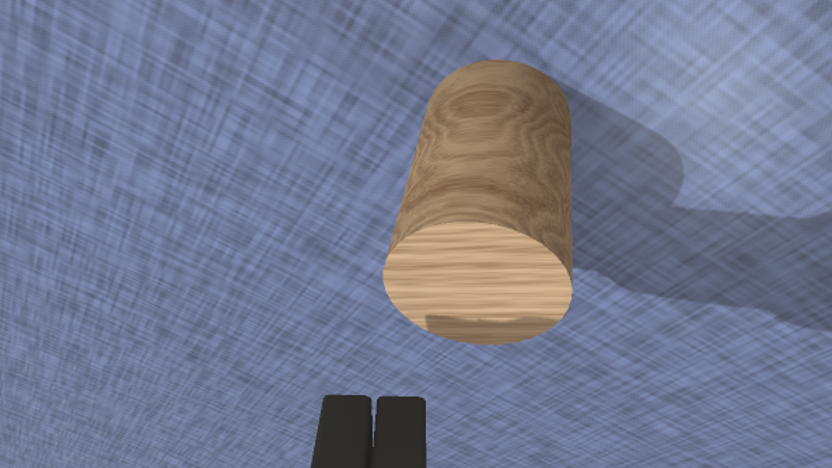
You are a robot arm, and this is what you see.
The forward offset of the cylinder at (486, 209) from the gripper's fingertips along the approach axis is 2.0 centimeters.
Depth-wise, along the approach, the spot at (670, 146) lies in front of the fingers by 7.2 centimeters.
Compared with the jaws, the spot at (671, 124) is off to the right.
Relative to where the gripper currently aims, the cylinder at (486, 209) lies 2.1 centimeters to the right and 4.2 centimeters up.
Seen from the wrist camera, the spot at (244, 189) is offset from the fingertips by 5.0 centimeters to the left.
The z-distance from the camera to the spot at (244, 189) is 20.9 centimeters.
